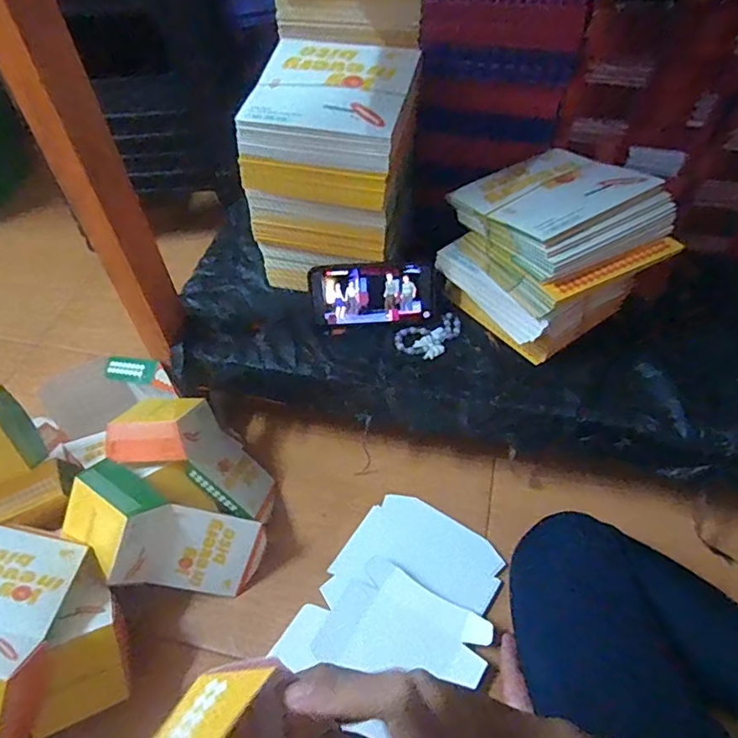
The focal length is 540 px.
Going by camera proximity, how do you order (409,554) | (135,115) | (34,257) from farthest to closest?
(34,257) > (135,115) > (409,554)

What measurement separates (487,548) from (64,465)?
54.3cm

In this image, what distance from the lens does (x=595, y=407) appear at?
64.1cm

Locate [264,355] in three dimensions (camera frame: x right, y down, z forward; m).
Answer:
(-0.134, -0.014, 0.693)

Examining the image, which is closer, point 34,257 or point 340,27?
point 340,27

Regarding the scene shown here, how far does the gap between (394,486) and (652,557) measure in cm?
32.4

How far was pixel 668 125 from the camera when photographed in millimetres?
681

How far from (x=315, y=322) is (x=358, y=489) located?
23.9cm

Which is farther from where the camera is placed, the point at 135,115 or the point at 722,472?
the point at 135,115

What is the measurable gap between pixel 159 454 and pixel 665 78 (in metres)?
0.723

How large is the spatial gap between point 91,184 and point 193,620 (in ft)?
1.610

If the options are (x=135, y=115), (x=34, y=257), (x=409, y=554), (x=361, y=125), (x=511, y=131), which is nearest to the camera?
(x=361, y=125)

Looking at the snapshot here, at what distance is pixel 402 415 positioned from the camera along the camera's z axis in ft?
2.250

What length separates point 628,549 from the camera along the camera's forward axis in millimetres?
586

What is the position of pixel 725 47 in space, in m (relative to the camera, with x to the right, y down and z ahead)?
(0.377, -0.337, 0.609)

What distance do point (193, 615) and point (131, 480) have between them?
0.180 meters

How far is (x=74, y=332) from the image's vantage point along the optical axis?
3.176 ft

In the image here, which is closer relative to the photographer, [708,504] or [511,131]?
[708,504]

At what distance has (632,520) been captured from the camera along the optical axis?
685 mm

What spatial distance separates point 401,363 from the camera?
2.235ft

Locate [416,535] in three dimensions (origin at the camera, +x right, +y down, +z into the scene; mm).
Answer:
(60, 215, 681)

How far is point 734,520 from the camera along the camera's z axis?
641 mm

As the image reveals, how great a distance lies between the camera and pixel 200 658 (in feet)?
1.994
